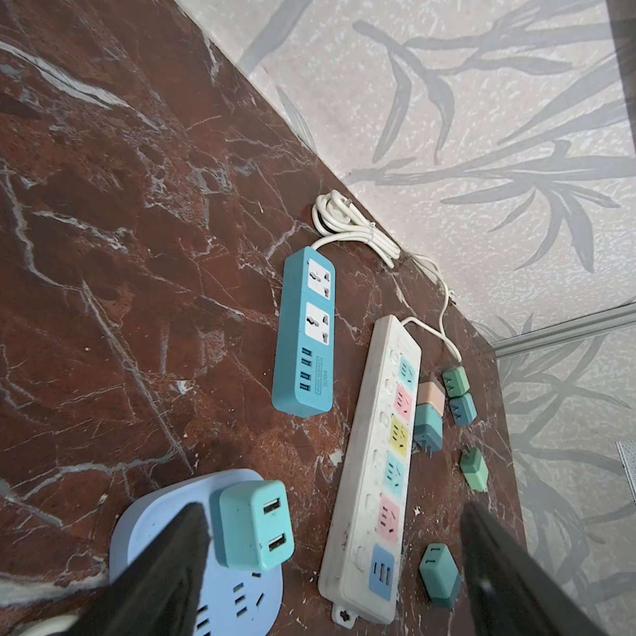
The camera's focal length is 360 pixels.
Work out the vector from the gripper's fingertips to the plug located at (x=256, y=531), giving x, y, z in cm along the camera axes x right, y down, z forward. [-4.2, 5.9, 10.3]
